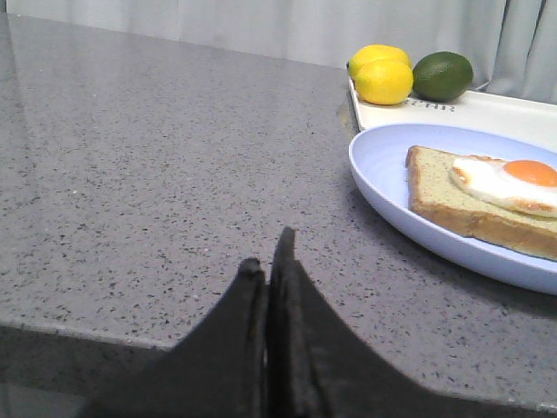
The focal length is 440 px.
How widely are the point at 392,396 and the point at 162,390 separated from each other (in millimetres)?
31

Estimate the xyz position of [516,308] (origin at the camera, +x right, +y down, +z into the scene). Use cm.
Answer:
(12.7, 5.3, 24.4)

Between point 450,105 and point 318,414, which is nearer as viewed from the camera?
point 318,414

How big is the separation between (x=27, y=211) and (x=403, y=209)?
21.6 centimetres

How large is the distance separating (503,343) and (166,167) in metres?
0.241

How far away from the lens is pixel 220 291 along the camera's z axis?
0.726 ft

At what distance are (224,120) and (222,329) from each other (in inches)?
14.85

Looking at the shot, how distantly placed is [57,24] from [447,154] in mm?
671

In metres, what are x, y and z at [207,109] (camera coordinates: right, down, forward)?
(-0.074, -0.104, 0.460)

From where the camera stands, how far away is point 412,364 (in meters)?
0.198

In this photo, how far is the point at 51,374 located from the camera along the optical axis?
19.3 cm

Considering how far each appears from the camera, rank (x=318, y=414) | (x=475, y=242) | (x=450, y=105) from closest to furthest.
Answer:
(x=318, y=414), (x=475, y=242), (x=450, y=105)

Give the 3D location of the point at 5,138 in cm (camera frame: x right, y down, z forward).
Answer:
(-20.5, -5.3, 33.5)

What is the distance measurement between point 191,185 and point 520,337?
0.215 meters

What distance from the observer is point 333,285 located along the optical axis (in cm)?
23.7

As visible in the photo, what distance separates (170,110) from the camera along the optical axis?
44.1cm

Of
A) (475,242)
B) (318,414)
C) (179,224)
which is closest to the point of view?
(318,414)

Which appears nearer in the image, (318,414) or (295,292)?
(318,414)

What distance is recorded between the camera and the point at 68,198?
275 mm

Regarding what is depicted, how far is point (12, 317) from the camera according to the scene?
190 millimetres

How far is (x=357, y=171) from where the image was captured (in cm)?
29.2

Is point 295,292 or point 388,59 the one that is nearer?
point 295,292

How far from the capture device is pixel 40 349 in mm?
189
